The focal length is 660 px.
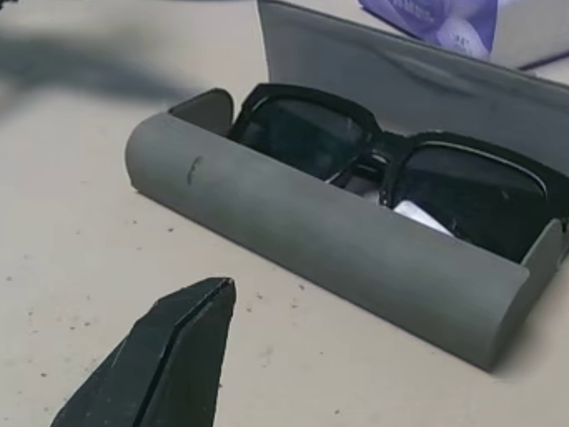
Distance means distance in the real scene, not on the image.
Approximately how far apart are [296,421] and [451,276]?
0.059 meters

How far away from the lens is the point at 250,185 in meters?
0.221

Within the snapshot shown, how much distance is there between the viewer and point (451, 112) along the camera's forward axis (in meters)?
0.243

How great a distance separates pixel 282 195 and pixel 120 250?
0.060m

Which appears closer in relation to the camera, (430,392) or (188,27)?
(430,392)

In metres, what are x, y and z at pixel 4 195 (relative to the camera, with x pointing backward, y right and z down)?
(-0.253, -0.104, -0.007)

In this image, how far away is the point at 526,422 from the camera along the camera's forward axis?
170 mm

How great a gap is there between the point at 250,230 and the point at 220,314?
0.359 ft

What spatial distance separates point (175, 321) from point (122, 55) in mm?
275

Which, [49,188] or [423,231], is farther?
[49,188]

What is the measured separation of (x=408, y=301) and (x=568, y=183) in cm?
7.3

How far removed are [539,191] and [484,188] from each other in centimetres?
1.8

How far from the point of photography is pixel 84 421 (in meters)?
0.083

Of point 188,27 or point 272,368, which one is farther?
point 188,27

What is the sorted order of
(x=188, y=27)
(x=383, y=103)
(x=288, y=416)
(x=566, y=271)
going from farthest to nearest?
(x=188, y=27)
(x=383, y=103)
(x=566, y=271)
(x=288, y=416)

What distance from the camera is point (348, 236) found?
0.201 meters

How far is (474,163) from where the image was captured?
226 mm

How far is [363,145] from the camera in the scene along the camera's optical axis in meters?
0.242

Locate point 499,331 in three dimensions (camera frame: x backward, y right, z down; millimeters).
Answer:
(-176, 60, 33)

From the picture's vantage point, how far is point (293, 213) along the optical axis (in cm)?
21.2

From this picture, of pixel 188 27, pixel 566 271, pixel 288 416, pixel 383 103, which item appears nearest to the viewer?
pixel 288 416

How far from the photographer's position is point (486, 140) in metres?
0.238

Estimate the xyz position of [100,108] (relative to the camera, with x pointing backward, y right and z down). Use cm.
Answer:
(-30.6, -8.2, -4.7)
